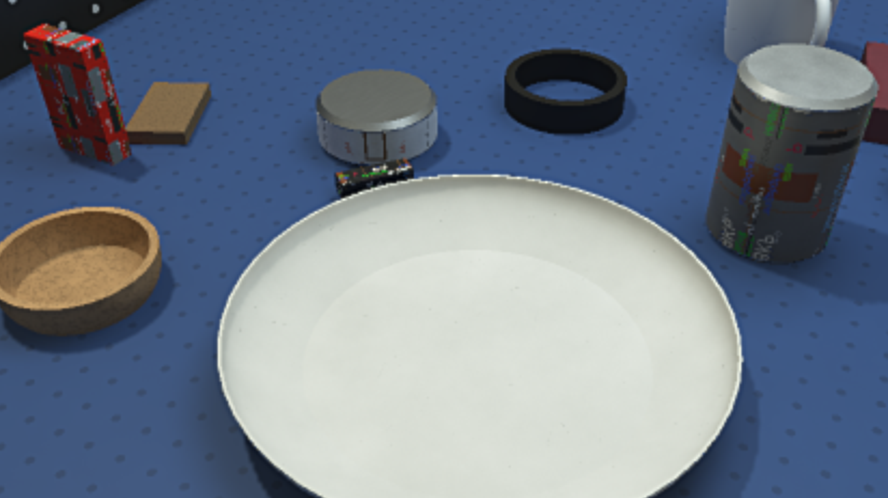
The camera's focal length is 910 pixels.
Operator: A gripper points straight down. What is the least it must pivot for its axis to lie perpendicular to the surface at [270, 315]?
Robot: about 31 degrees
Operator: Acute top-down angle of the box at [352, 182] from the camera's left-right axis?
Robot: about 22 degrees
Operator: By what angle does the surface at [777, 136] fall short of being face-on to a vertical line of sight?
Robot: about 90 degrees
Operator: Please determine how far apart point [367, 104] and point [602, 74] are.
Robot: about 195 mm
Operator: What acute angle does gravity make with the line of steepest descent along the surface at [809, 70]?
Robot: about 90 degrees
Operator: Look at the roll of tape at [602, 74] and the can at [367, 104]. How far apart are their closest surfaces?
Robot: about 59 mm
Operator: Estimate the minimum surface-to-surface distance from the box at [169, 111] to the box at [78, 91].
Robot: about 8 mm
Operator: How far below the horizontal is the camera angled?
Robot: about 38 degrees
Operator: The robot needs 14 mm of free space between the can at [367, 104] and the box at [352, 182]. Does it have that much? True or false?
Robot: false
